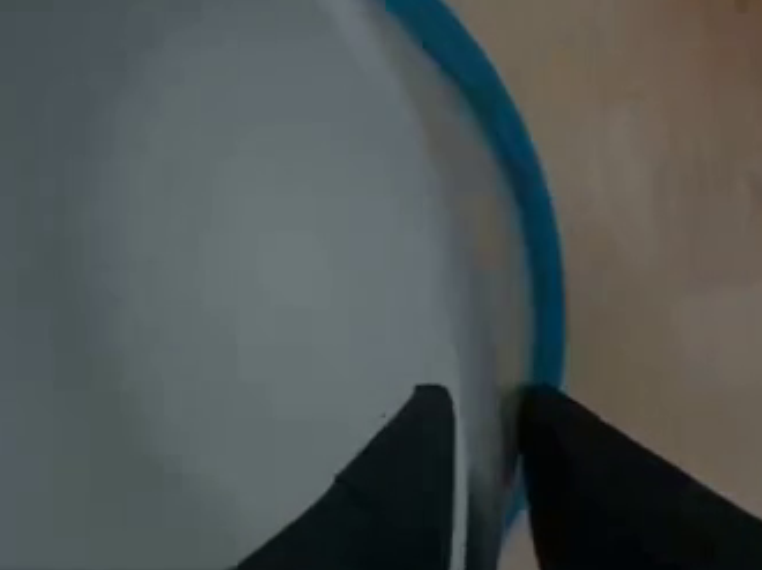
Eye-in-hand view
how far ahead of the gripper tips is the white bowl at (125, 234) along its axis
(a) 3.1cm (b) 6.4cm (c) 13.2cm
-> (b) 6.4cm
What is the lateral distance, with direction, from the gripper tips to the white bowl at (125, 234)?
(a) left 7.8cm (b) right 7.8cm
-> (a) left 7.8cm
